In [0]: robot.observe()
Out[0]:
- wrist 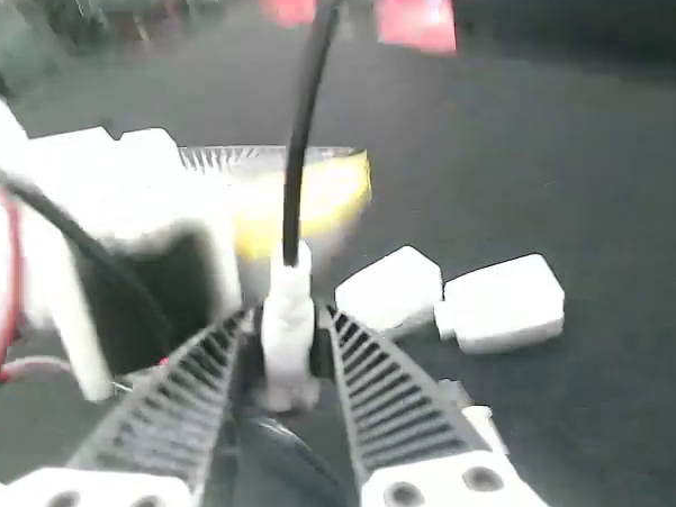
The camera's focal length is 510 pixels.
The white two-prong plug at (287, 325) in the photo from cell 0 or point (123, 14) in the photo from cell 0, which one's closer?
The white two-prong plug at (287, 325) in the photo from cell 0
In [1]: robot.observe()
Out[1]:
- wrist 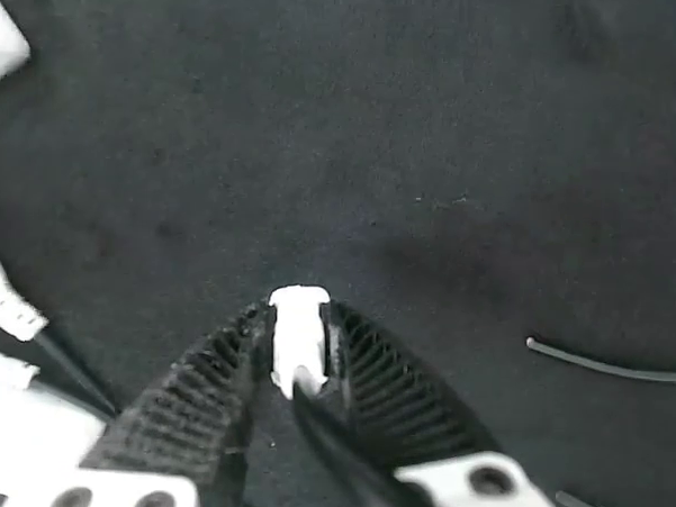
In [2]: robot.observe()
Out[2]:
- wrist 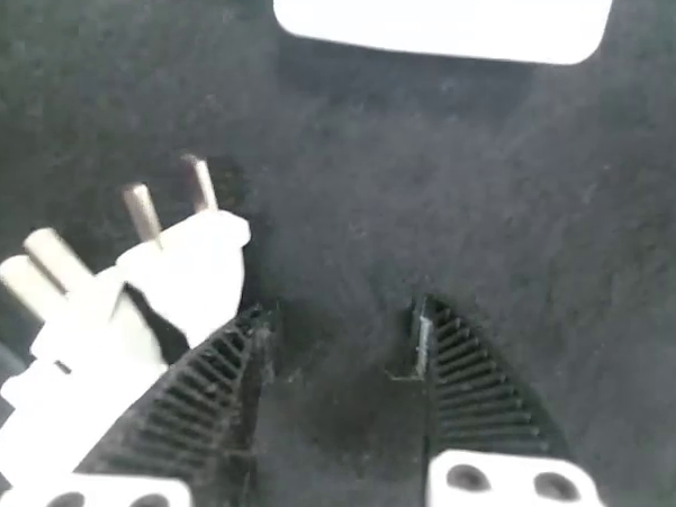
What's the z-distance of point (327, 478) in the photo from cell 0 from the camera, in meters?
0.222 meters
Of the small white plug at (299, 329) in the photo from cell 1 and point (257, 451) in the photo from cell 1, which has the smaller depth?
The small white plug at (299, 329) in the photo from cell 1
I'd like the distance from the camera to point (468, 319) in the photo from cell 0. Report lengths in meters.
0.245 meters
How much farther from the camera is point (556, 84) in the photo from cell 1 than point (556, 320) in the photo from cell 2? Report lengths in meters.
0.050 meters
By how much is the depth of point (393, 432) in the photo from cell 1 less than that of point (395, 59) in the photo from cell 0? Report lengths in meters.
0.400 meters
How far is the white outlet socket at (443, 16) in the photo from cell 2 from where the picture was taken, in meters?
0.078 meters
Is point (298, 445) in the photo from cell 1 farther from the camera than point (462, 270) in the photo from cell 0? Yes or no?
No
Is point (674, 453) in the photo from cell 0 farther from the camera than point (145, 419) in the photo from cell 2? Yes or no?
Yes
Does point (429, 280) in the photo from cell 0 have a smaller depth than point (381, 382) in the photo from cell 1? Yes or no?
No
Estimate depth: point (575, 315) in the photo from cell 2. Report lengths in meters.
0.125 meters
